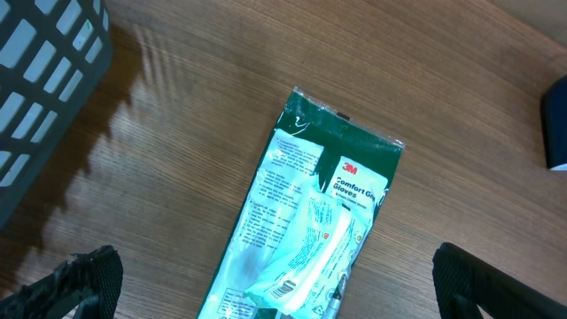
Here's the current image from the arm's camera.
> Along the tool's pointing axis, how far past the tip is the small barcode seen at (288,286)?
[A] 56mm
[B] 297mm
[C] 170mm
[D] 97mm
D
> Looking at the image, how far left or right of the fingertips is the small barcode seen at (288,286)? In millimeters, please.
4mm to the right
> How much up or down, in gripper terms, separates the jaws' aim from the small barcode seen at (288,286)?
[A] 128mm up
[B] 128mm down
B
